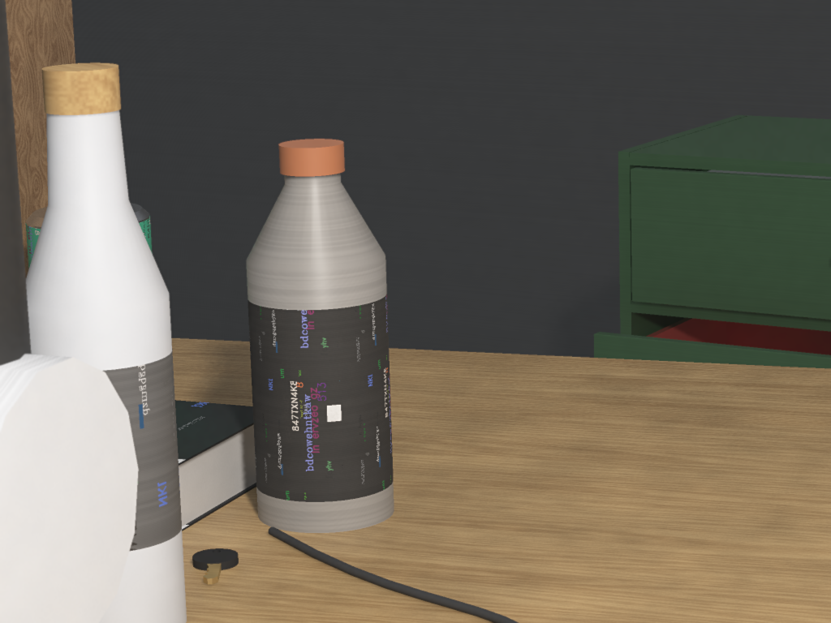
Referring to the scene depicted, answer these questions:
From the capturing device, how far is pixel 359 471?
1069 mm

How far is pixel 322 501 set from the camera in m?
1.067

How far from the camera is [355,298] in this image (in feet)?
3.454

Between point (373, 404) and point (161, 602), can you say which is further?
point (373, 404)

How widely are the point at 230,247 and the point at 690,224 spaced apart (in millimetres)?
2795

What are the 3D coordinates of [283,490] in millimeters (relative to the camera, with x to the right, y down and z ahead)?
(-61, 83, 1071)

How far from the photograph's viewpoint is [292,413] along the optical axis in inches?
41.74

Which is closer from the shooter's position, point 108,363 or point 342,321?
point 108,363

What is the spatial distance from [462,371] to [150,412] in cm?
46.9

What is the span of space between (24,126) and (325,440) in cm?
35.5

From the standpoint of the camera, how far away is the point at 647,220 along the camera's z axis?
252.9cm

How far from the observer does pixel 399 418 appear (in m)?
1.269

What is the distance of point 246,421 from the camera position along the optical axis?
1143 millimetres

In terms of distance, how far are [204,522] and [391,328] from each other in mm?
3924

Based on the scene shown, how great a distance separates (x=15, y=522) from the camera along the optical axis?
0.615m

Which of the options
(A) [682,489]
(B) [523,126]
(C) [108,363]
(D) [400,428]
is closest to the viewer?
(C) [108,363]

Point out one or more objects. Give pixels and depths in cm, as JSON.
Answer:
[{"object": "bottle", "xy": [319, 353], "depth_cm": 105.2}]

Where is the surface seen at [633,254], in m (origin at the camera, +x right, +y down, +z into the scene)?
(0.240, -0.063, 2.546)
